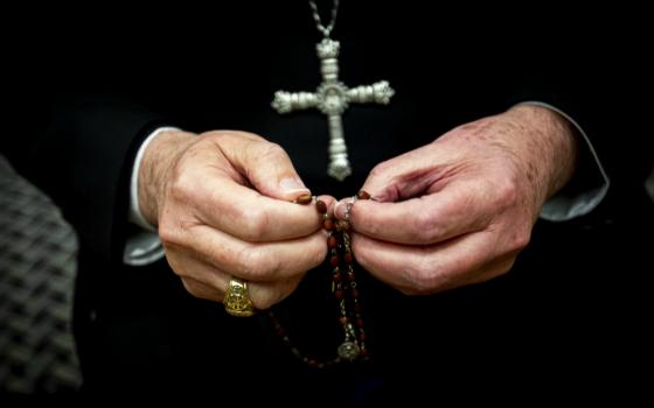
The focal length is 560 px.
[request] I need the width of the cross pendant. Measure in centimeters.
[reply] 7.9
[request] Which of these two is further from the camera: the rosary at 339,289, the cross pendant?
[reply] cross pendant
